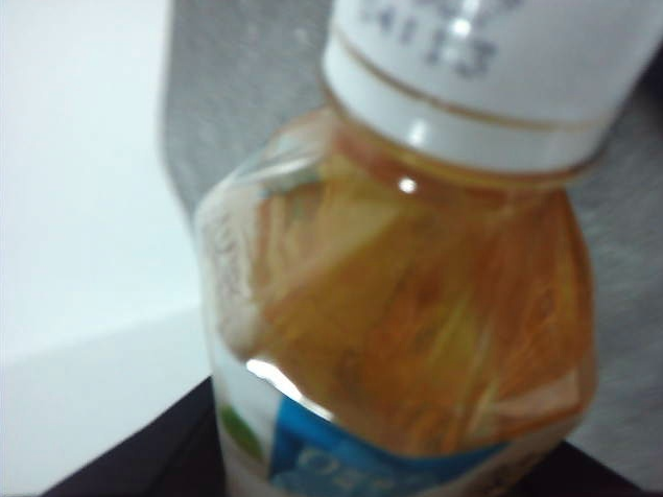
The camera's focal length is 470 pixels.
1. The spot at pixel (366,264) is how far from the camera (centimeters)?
20.5
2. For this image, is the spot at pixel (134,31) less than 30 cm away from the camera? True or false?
false
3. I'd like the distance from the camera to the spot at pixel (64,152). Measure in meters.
0.691
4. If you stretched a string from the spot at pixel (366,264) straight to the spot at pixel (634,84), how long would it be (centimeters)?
12.6
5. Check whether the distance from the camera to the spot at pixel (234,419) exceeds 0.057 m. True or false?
true
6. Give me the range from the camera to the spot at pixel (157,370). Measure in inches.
27.8
